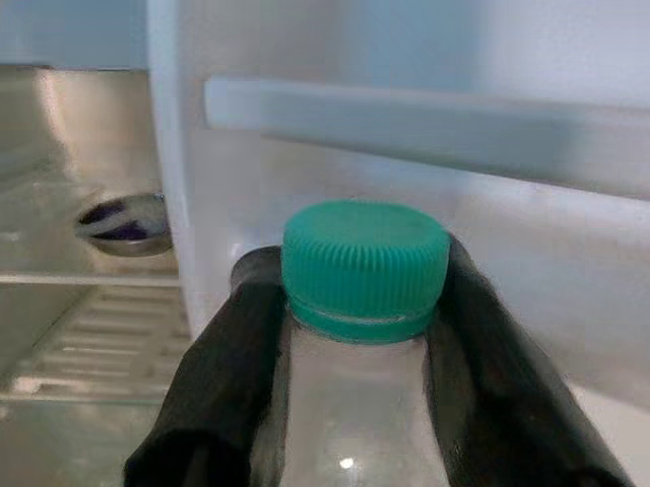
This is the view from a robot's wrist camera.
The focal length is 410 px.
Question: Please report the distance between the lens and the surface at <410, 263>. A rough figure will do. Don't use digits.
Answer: sixty-five millimetres

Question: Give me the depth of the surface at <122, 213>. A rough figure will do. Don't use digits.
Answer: four hundred forty-eight millimetres

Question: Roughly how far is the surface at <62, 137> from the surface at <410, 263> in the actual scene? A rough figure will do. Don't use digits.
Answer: six hundred thirty-seven millimetres

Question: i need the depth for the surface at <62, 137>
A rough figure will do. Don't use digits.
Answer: five hundred sixty millimetres

